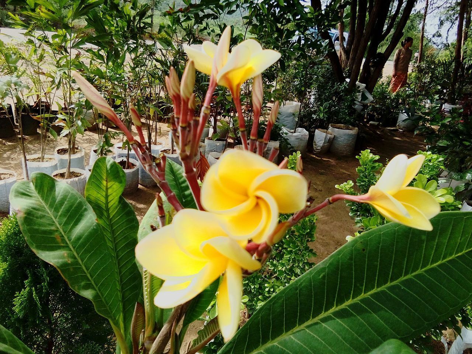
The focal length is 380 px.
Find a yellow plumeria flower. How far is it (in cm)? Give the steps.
Pixel: (197, 264)
Edges: (159, 229), (239, 301)
Size in the image = sqrt((239 - 159)^2 + (301 - 229)^2) = 108 px
Real size: about 7.3 cm
Distance = focal length * real size / size in the image = 380 * 7.3 / 108 = 25.7 cm
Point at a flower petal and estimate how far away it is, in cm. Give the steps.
Pixel: (230, 301)
Edges: (226, 340), (233, 262)
Size in the image = sqrt((233 - 226)^2 + (340 - 262)^2) = 78 px
Real size: about 5.3 cm
Distance = focal length * real size / size in the image = 380 * 5.3 / 78 = 25.8 cm
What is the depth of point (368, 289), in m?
0.40
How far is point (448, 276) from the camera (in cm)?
39.7
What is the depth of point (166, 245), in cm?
26.8
